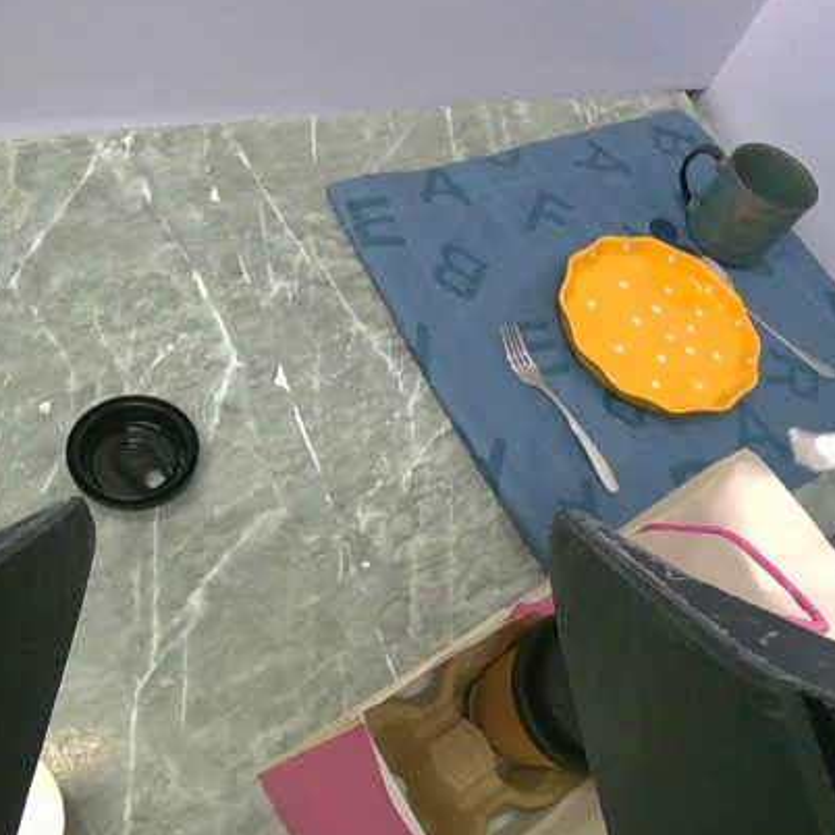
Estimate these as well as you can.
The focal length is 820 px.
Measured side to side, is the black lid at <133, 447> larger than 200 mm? Nope
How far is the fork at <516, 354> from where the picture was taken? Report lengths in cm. 69.7 cm.
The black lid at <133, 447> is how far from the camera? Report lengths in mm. Approximately 581 mm.
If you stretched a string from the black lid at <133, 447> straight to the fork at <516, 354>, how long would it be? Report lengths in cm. I get 32.7 cm.
